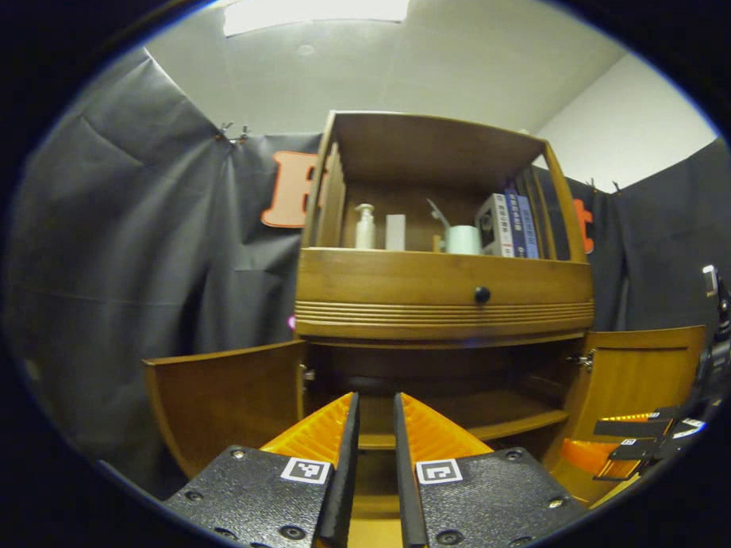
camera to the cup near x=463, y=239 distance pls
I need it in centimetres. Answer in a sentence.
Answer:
It's about 53.0 cm away.
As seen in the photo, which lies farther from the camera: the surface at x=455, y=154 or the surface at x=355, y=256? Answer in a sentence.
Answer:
The surface at x=455, y=154 is further away.
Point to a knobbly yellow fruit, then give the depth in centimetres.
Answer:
I can't spot any knobbly yellow fruit.
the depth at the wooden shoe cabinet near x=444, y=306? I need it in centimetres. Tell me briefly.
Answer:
Roughly 32.9 cm from the viewpoint.
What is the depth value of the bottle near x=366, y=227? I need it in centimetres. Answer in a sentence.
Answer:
The depth is 62.7 cm.
